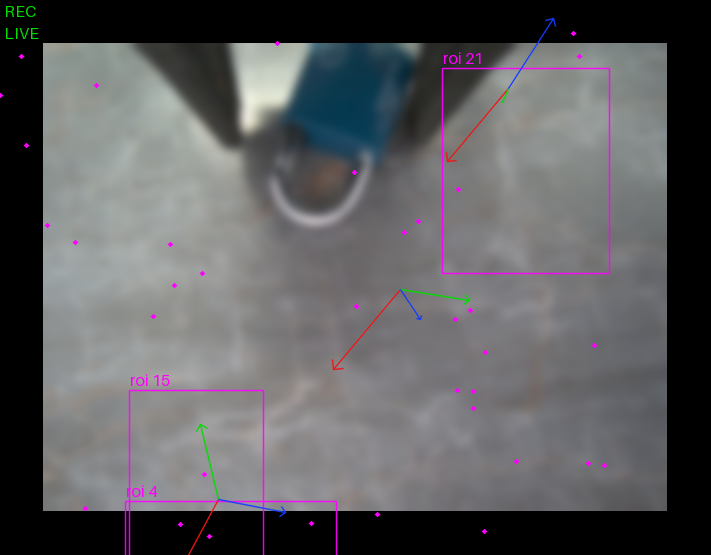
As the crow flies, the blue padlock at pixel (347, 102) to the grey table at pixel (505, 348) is 95 mm.
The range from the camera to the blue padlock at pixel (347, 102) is 88 mm.
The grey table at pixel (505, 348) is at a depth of 96 mm.
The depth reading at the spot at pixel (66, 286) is 91 mm.
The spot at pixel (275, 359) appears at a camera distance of 92 mm.
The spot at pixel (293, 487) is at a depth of 88 mm.
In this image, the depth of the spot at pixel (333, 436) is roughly 90 mm.
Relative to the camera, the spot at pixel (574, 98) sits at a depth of 106 mm.
